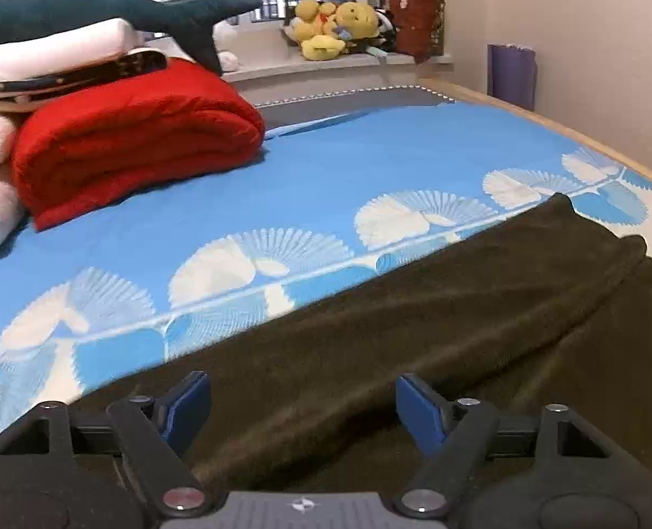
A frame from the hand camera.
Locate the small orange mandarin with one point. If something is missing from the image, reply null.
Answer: null
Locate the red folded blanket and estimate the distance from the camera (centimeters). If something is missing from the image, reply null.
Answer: (131,130), 71.8 centimeters
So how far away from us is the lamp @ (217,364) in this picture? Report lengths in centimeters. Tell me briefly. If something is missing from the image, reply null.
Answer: null
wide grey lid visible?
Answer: No
